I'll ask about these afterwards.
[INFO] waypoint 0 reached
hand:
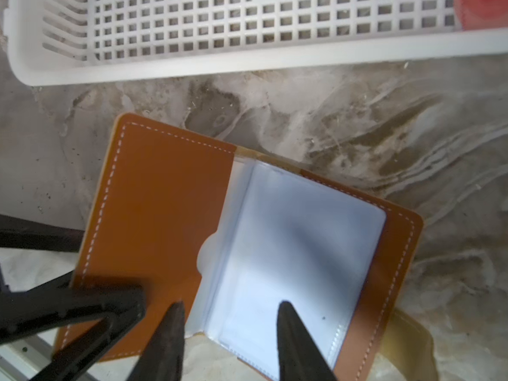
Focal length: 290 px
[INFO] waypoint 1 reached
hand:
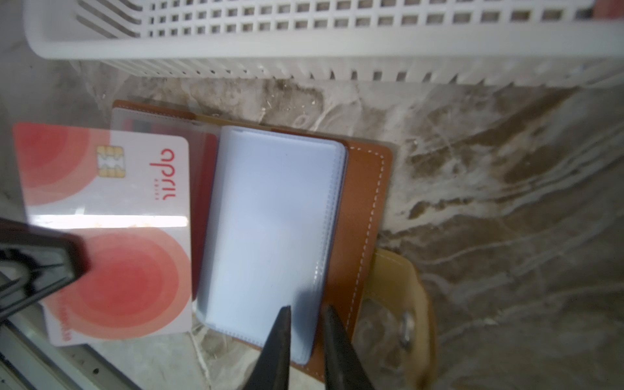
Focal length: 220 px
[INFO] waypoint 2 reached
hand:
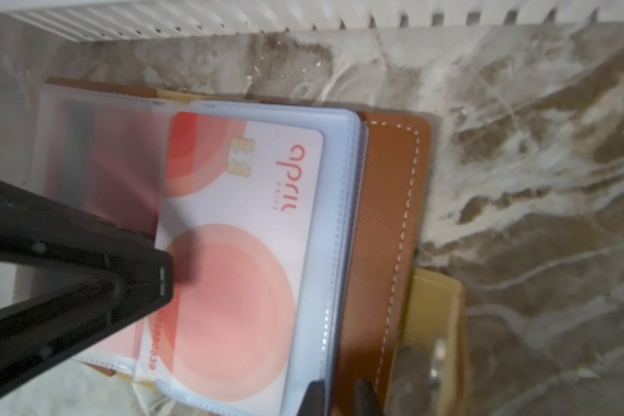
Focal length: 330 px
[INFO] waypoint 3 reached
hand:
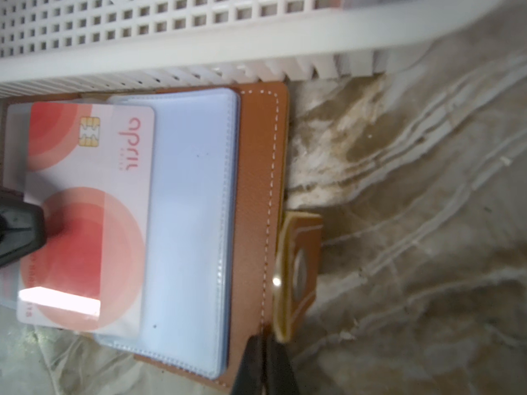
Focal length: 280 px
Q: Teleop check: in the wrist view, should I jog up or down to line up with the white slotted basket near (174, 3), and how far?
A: Up by 0.100 m
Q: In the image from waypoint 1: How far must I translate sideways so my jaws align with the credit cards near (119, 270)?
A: Left by 0.079 m
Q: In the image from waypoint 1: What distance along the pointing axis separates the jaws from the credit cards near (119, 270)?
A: Approx. 0.008 m
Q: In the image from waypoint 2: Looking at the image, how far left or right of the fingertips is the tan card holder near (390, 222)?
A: Right by 0.016 m
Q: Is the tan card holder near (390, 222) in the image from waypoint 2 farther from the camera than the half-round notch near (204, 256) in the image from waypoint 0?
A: No
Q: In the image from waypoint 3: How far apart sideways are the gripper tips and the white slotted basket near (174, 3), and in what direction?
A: Left by 0.035 m
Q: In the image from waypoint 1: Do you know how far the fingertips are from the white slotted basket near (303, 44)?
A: Approx. 0.096 m
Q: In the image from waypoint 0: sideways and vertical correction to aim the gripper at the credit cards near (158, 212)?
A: Left by 0.029 m / up by 0.011 m
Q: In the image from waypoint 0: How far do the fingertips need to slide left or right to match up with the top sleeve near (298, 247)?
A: Right by 0.034 m
